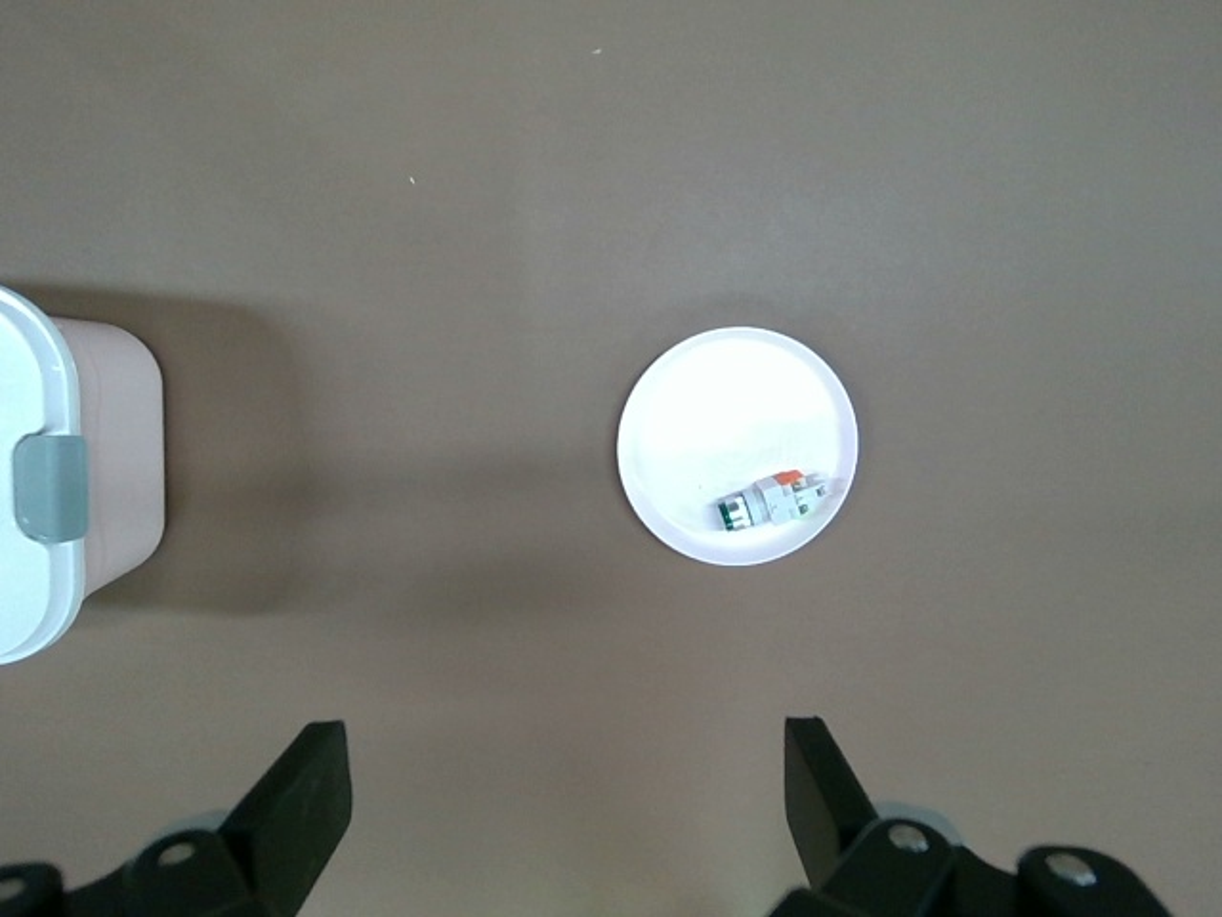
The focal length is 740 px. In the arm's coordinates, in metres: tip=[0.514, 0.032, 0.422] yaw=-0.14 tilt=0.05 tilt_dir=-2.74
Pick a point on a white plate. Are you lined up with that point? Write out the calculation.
White plate: pixel (739, 405)
Where the gripper would land: (617, 464)
Offset right in the picture ≈ 0.096 m
Offset up in the picture ≈ 0.043 m
Picture right, in the arm's axes = (cos(yaw), sin(yaw)) = (cos(-0.14), sin(-0.14)) = (0.990, -0.140)
Picture up, in the arm's axes = (-sin(yaw), cos(yaw)) = (0.140, 0.990)
Move = offset right × picture right + offset up × picture up = 0.096 × (0.990, -0.140) + 0.043 × (0.140, 0.990) = (0.101, 0.029) m
Target = tip + move = (0.514, 0.032) + (0.101, 0.029) = (0.615, 0.061) m
Length of the move = √(0.101² + 0.029²) = 0.105 m
Lined up (within 0.02 m)? 0.105 ≥ 0.02, so no
